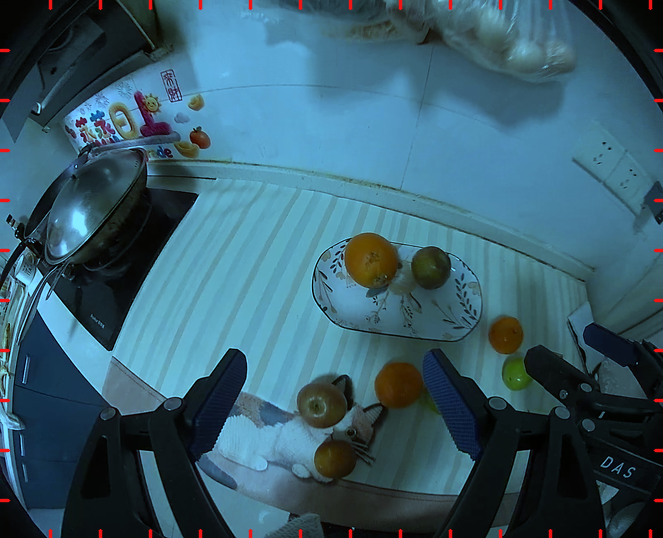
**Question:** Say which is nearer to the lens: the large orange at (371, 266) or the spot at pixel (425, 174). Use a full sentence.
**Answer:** Looking at the large orange at (371, 266) and the spot at pixel (425, 174), what sits nearer the lens is the large orange at (371, 266).

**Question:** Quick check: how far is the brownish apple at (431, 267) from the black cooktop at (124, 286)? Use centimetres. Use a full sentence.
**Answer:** The estimated distance from the black cooktop at (124, 286) to the brownish apple at (431, 267) is 57.5 cm.

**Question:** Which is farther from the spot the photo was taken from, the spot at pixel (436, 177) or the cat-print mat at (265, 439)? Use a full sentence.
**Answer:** Of the spot at pixel (436, 177) and the cat-print mat at (265, 439), the one sitting further away is the spot at pixel (436, 177).

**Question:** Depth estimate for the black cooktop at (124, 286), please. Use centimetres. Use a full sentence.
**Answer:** In camera coordinates, the black cooktop at (124, 286) has a depth of 39.6 cm.

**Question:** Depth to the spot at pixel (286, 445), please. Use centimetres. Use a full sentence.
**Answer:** Relative to the camera, the spot at pixel (286, 445) sits at a depth of 29.2 cm.

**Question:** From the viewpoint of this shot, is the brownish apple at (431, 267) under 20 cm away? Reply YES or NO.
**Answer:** NO

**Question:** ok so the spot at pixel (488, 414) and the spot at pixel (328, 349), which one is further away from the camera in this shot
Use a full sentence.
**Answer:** Between the spot at pixel (488, 414) and the spot at pixel (328, 349), the object deeper in the scene is the spot at pixel (328, 349).

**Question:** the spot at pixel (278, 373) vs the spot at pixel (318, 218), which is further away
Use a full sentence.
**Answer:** For the spot at pixel (278, 373) versus the spot at pixel (318, 218), the deeper object is the spot at pixel (318, 218).

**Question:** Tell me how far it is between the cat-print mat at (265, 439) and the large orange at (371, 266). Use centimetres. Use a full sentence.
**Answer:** A straight line from the cat-print mat at (265, 439) to the large orange at (371, 266) would be 28.3 cm long.

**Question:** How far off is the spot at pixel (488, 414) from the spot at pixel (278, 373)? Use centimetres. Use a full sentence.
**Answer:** The distance separating the spot at pixel (278, 373) and the spot at pixel (488, 414) is roughly 31.8 cm.

